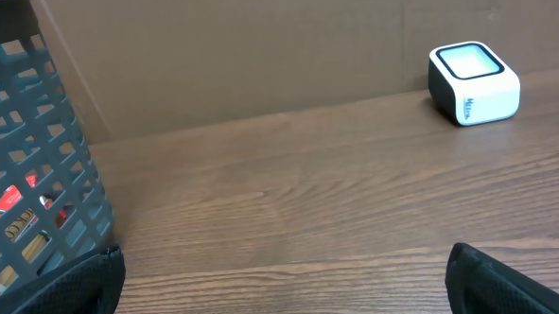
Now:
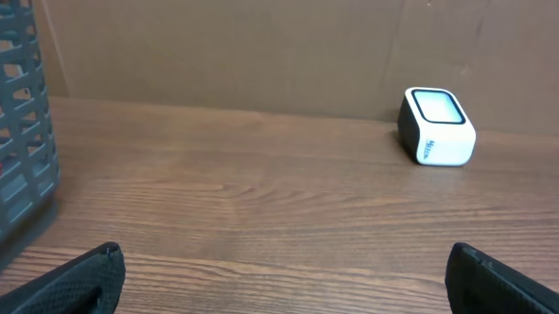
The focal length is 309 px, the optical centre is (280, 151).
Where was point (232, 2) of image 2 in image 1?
[234, 14]
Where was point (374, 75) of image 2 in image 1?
[392, 46]
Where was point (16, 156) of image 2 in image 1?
[72, 204]
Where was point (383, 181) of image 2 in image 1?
[425, 152]
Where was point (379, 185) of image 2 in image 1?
[422, 158]
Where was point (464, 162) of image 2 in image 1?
[513, 112]
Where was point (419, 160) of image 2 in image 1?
[460, 122]
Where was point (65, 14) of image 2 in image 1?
[92, 68]
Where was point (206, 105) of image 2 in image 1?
[234, 118]
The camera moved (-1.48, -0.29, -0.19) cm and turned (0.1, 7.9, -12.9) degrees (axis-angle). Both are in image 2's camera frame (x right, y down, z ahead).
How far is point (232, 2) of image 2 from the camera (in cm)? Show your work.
Same point in image 1: (234, 14)
Lens distortion: small
Without the rotation = (234, 14) rotated by (-0.1, -7.9, 12.9) degrees = (223, 0)
Parallax in x = 223 - 232 = -9 px, too small to triangulate
Depth by eye: about 54.4 cm
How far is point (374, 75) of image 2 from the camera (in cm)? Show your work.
Same point in image 1: (392, 46)
Lens distortion: small
Without the rotation = (392, 46) rotated by (-0.1, -7.9, 12.9) degrees = (365, 73)
Parallax in x = 365 - 374 = -9 px, too small to triangulate
Depth by eye: about 59.0 cm
